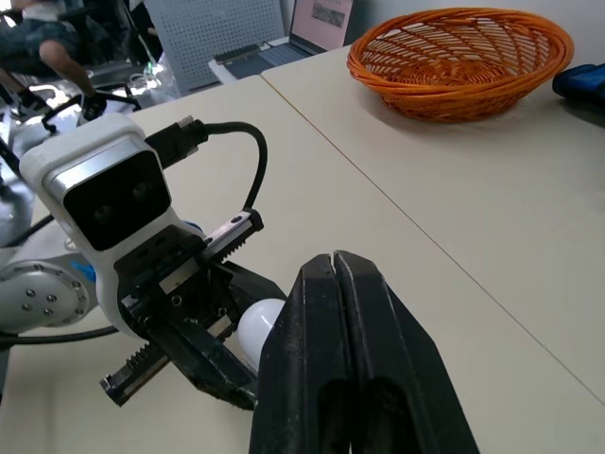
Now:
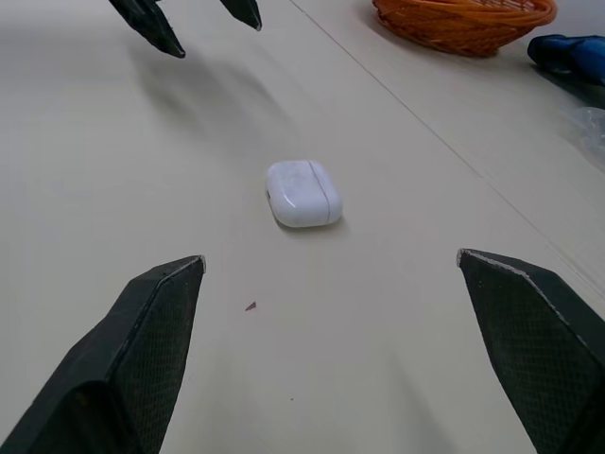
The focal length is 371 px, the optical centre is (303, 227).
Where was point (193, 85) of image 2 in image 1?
hidden
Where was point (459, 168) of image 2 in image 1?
[481, 309]
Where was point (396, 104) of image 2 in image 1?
[408, 228]
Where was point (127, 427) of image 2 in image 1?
on the gripper
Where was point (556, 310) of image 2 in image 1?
on the gripper
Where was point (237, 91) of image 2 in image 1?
[252, 264]
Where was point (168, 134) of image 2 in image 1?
hidden
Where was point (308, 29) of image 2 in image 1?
[313, 146]
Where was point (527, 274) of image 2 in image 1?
on the gripper
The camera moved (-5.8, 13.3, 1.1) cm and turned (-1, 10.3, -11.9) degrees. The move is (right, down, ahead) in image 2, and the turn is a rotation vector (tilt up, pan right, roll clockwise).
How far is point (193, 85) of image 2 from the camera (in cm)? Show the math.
Same point in image 1: hidden, so can't triangulate
Estimated depth ≈ 31.9 cm
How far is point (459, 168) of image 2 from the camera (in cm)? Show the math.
Same point in image 1: (481, 309)
Lens distortion: small
Corrected for the turn = (481, 309) rotated by (1, -10.3, 11.9) degrees = (386, 323)
Parallax in y = 323 - 168 = 155 px
Pixels from centre = 323 - 227 = 96 px
Depth = (focal length * move down - pixels from centre * move ahead) / parallax = (371 * 13.3 - 96 * 1.1) / 155 = (4934.3 - 105.6) / 155 = 4828.7 / 155 = 31.2 cm
